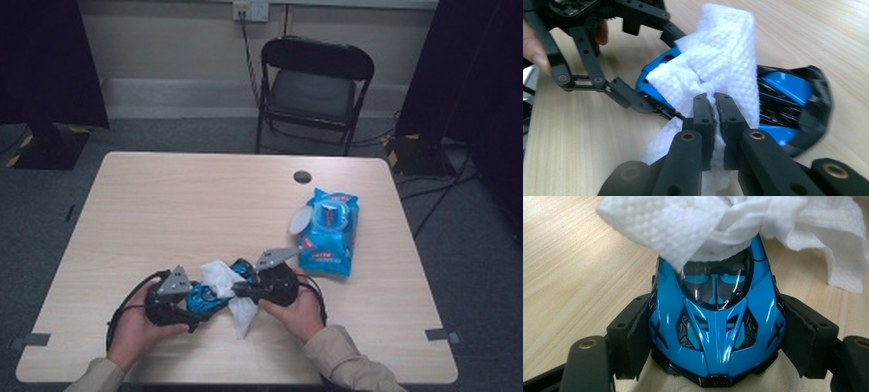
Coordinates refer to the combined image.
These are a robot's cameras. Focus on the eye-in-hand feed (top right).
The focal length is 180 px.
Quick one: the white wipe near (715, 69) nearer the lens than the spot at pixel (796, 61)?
yes
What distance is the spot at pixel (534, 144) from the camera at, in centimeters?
16.9
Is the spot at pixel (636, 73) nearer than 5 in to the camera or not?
no
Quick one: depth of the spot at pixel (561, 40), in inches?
11.0
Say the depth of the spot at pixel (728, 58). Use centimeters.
10.8
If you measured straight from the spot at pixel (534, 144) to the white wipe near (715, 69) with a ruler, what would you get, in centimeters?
18.8
